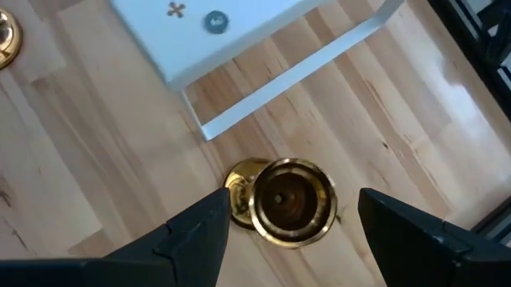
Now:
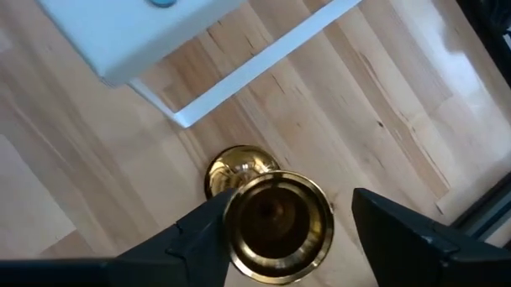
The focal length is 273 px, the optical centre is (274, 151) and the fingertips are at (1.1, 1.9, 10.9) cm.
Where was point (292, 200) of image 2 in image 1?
[303, 188]
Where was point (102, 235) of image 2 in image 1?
[126, 235]
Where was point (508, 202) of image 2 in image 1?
[509, 224]
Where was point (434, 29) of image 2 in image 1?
[433, 62]
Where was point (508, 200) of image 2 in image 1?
[508, 222]
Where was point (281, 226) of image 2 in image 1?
[296, 210]
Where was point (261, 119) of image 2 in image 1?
[276, 136]
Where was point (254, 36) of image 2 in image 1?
[272, 64]
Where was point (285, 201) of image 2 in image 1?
[297, 190]
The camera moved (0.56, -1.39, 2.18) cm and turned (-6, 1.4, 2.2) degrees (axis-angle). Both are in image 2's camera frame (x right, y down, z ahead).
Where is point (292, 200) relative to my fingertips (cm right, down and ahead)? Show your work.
Same point in image 1: (303, 188)
Lens distortion: small
Corrected for the turn = (303, 188) rotated by (6, -1.4, -2.2) degrees = (297, 158)
Disparity in y = 158 - 200 = -42 px
Pixels from centre = 158 - 151 = 7 px
Depth = (focal length × move down - pixels from centre × move ahead) / disparity = (273 × (-1.39) - 7 × 2.18) / (-42) = (-379.47 - 15.26) / (-42) = -394.73 / (-42) = 9.4 cm
Right of the camera = (x - centre x) × depth / focal length = (292 - 274) × 9.4 / 273 = 0.6 cm
Down from the camera = (y - centre y) × depth / focal length = (200 - 151) × 9.4 / 273 = 1.7 cm
Offset = (right, down, depth) - fingertips = (0.6, 1.7, 9.4) - (1.1, 1.9, 10.9) = (-0.5, -0.2, -1.5) cm
If I closed now, would that point be between the fingertips? yes
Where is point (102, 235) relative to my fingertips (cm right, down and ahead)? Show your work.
Same point in image 1: (126, 235)
Lens distortion: small
Corrected for the turn = (126, 235) rotated by (6, -1.4, -2.2) degrees = (124, 211)
Disparity in y = 211 - 235 = -24 px
Pixels from centre = 211 - 151 = 60 px
Depth = (focal length × move down - pixels from centre × move ahead) / disparity = (273 × (-1.39) - 60 × 2.18) / (-24) = (-379.47 - 130.8) / (-24) = -510.27 / (-24) = 21.3 cm
Right of the camera ≈ -13.6 cm
Down from the camera ≈ 6.6 cm
Offset = (right, down, depth) - fingertips = (-13.6, 6.6, 21.3) - (1.1, 1.9, 10.9) = (-14.7, 4.7, 10.4) cm
If I closed now, would that point be between the fingertips? no
